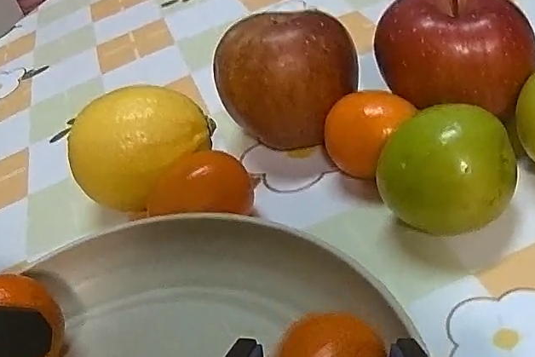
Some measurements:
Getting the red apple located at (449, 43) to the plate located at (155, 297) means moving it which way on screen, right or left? left
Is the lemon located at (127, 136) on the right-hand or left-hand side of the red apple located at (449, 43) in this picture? left
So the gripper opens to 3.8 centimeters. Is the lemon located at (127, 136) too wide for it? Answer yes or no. yes
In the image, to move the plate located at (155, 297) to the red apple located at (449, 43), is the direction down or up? up
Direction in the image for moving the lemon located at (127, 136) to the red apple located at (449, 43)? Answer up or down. up
